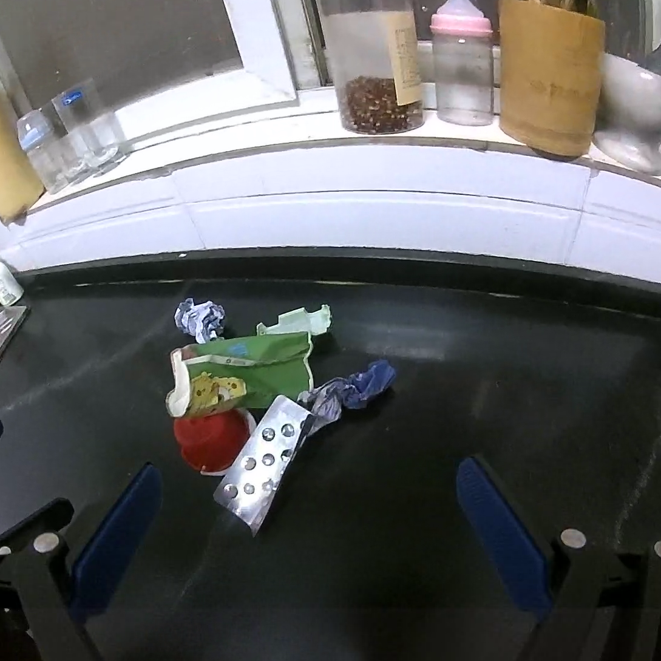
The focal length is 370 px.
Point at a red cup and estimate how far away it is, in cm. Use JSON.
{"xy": [212, 439], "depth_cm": 30.1}
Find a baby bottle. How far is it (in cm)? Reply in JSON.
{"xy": [462, 60], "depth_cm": 23.7}
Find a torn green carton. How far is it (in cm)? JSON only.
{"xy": [248, 369], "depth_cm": 30.2}
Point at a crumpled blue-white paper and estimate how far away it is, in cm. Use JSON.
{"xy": [201, 318], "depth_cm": 39.9}
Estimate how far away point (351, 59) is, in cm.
25.0
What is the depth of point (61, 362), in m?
0.47
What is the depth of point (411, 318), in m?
0.39
